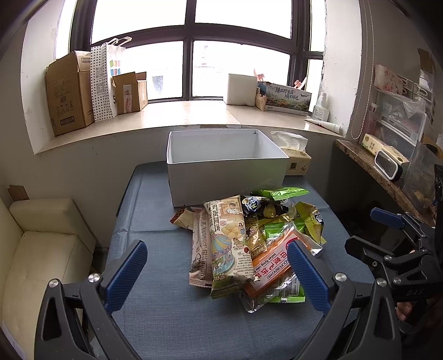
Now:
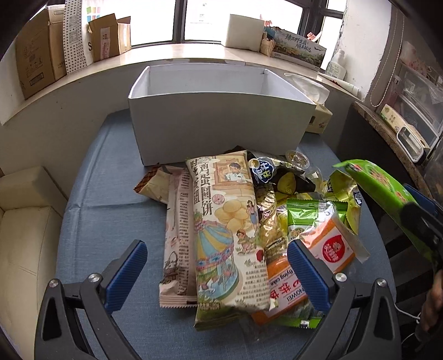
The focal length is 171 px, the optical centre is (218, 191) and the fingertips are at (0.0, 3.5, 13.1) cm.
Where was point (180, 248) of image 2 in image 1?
[202, 251]
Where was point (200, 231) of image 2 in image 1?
[213, 239]
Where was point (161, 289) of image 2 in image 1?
[190, 275]
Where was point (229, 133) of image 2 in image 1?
[230, 184]
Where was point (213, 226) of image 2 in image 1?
[220, 236]
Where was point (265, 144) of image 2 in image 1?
[256, 188]
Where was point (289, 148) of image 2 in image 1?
[274, 188]
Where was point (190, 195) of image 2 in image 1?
[207, 223]
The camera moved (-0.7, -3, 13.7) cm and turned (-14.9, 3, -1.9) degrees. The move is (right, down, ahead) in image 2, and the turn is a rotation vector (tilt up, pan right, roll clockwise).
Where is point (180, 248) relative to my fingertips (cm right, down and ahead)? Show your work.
In image 1: (202, 251)
Lens distortion: small
Without the rotation = (202, 251) rotated by (14.9, -3, 1.9) degrees = (193, 204)
Shift in y = 204 − 248 = -44 px
Pixels from centre = 204 − 191 = 13 px
Depth = (focal length × move down − pixels from centre × move ahead) ÷ shift = (171 × (-3) − 13 × 13.7) ÷ (-44) = (-513 − 178.1) ÷ (-44) = -691.1 ÷ (-44) = 15.7 cm
Right of the camera ≈ -3.7 cm
Down from the camera ≈ 5.6 cm
Offset = (right, down, depth) − fingertips = (-3.7, 5.6, 15.7) − (0.0, 3.5, 13.1) = (-3.7, 2.1, 2.6) cm
Would the fingertips close on that exact spot? no
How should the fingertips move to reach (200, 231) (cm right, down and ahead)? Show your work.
In image 1: (213, 239)
Lens distortion: small
Without the rotation = (213, 239) rotated by (14.9, -3, 1.9) degrees = (204, 193)
Shift in y = 193 − 231 = -38 px
Pixels from centre = 193 − 191 = 2 px
Depth = (focal length × move down − pixels from centre × move ahead) ÷ shift = (171 × (-3) − 2 × 13.7) ÷ (-38) = (-513 − 27.4) ÷ (-38) = -540.4 ÷ (-38) = 14.2 cm
Right of the camera = (x − centre x) × depth ÷ focal length = (200 − 218) × 14.2 ÷ 171 = -1.5 cm
Down from the camera = (y − centre y) × depth ÷ focal length = (231 − 191) × 14.2 ÷ 171 = 3.3 cm
Offset = (right, down, depth) − fingertips = (-1.5, 3.3, 14.2) − (0.0, 3.5, 13.1) = (-1.5, -0.2, 1.1) cm
Would the fingertips close on that exact spot? maybe
